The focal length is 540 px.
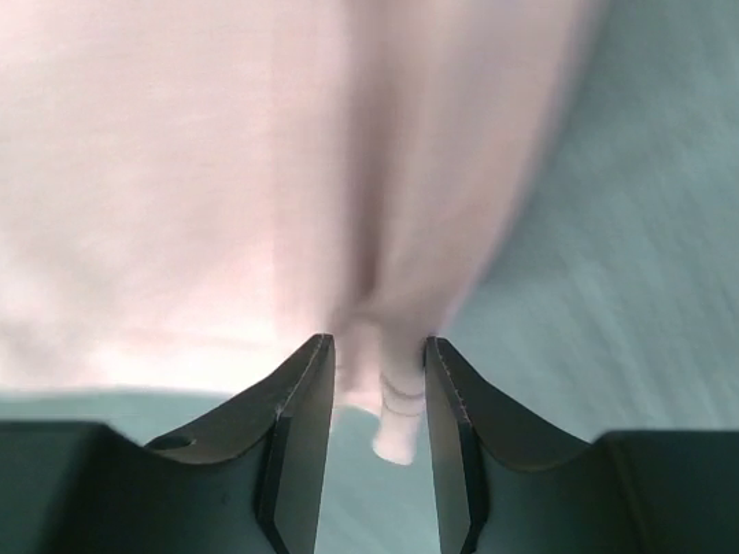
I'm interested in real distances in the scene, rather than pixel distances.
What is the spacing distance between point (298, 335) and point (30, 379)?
0.344 ft

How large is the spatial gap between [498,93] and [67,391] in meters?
0.185

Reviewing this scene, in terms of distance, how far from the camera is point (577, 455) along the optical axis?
0.134 ft

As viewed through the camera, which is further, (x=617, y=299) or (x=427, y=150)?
(x=617, y=299)

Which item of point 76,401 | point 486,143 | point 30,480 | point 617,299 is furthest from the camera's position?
point 76,401

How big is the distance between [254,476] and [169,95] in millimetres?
118

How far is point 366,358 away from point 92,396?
114 mm

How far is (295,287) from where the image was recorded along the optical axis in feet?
0.557

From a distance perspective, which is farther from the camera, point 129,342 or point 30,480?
point 129,342

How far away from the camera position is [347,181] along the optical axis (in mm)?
152

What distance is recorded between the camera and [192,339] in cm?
18.5

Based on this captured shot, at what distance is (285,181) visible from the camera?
6.08 inches

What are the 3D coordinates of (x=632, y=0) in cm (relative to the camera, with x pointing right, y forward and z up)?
(6.5, 13.0, 6.8)

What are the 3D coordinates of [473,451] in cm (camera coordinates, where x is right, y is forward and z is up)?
(1.4, 7.1, -2.3)

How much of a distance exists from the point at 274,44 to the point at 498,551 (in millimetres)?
125

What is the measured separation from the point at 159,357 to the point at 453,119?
12.7 centimetres

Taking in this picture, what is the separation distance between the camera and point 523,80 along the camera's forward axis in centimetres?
13.7

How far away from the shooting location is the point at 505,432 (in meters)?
0.079

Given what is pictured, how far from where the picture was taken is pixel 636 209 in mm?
159

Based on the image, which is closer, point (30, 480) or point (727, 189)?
point (30, 480)

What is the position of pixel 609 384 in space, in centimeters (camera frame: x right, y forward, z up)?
(8.8, 19.4, -4.0)

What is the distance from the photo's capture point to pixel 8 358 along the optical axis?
0.637ft

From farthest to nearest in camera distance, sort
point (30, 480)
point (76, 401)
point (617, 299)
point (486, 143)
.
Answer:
point (76, 401), point (617, 299), point (486, 143), point (30, 480)
